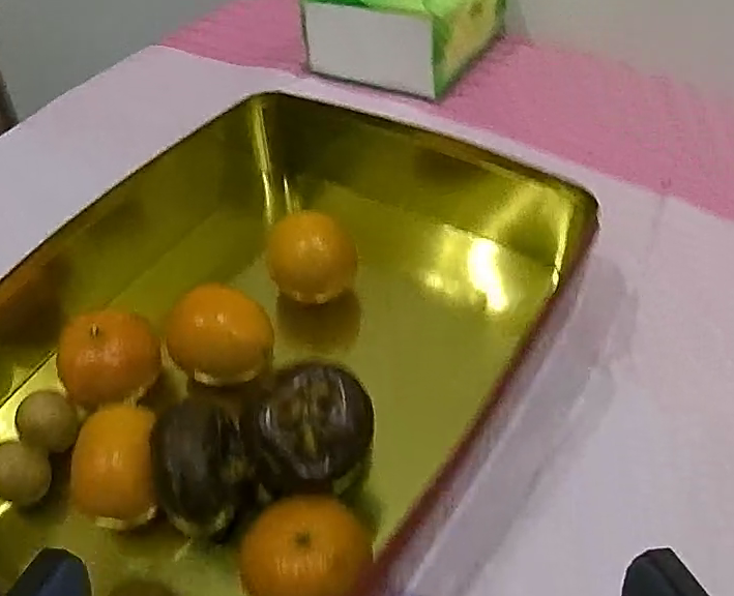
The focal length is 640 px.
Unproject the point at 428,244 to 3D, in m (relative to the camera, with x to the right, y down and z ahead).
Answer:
(0.027, -0.024, 0.286)

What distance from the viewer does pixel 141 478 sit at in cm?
18.1

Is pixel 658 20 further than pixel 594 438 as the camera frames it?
Yes

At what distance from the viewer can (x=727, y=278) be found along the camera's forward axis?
270mm

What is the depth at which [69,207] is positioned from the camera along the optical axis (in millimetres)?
322

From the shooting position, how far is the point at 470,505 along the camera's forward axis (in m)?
0.20

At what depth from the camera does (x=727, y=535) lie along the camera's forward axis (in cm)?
18.5

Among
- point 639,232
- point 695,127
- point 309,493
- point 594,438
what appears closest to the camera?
point 309,493

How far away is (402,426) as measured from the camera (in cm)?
22.2

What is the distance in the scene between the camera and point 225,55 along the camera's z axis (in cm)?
45.2

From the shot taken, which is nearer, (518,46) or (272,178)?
(272,178)

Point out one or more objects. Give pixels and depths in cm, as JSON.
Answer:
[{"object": "tin", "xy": [527, 186], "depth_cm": 25.3}]

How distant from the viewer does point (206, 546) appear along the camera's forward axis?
0.627ft

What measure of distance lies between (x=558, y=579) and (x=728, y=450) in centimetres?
8.8

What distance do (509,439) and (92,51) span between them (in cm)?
80.0

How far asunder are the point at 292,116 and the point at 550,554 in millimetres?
227

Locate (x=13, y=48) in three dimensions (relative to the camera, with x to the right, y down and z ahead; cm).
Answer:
(-57.3, -42.8, 87.9)

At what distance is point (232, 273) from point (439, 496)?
0.519 ft
